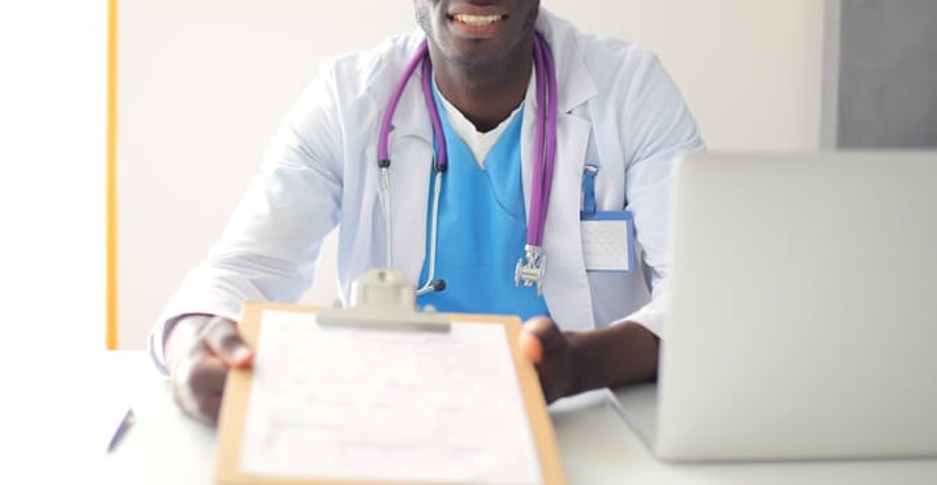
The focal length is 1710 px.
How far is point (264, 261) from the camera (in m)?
1.929
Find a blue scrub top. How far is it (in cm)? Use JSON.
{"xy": [481, 229], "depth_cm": 212.3}
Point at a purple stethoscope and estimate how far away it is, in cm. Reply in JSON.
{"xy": [541, 166], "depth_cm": 207.8}
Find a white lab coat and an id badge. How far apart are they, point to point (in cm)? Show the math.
White lab coat: at (347, 180), depth ≈ 208.9 cm
Id badge: at (609, 241), depth ≈ 206.4 cm
Difference in the image plane ≈ 32.7 cm
Depth difference = 208.9 − 206.4 = 2.5 cm
Distance = √(difference in the image plane² + depth difference²) = √(32.7² + 2.5²) = 32.8 cm
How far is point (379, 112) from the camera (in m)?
2.110
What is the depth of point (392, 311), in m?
1.546
